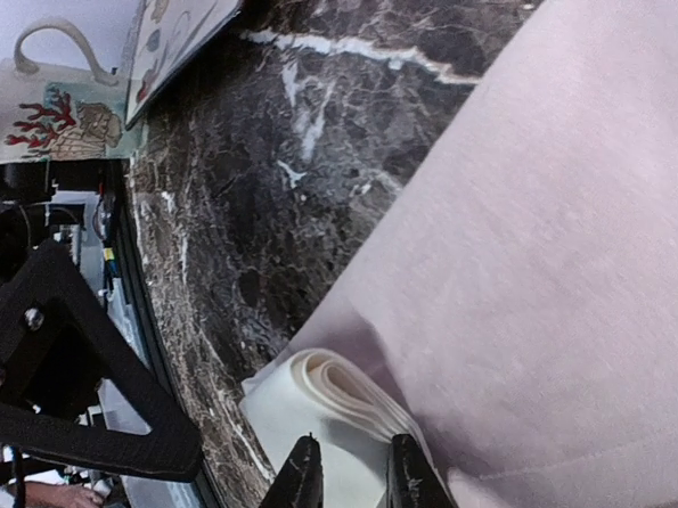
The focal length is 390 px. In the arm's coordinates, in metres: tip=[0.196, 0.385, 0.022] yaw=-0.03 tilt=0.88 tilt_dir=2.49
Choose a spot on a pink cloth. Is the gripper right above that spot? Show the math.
Pink cloth: pixel (536, 298)
Going straight down, the gripper lands at: (355, 471)
Gap right in the picture ≈ 0.042 m
Gap up in the picture ≈ 0.046 m
Picture right, in the arm's axes = (cos(yaw), sin(yaw)) = (cos(-0.03), sin(-0.03)) = (1.000, -0.030)
Picture up, in the arm's axes = (-sin(yaw), cos(yaw)) = (0.030, 1.000)
Move = gap right × picture right + gap up × picture up = 0.042 × (1.000, -0.030) + 0.046 × (0.030, 1.000) = (0.043, 0.045) m
New position = tip + move = (0.196, 0.385) + (0.043, 0.045) = (0.239, 0.430) m
Distance to move = √(0.043² + 0.045²) = 0.062 m
Lined up (within 0.02 m)? 0.062 ≥ 0.02, so no
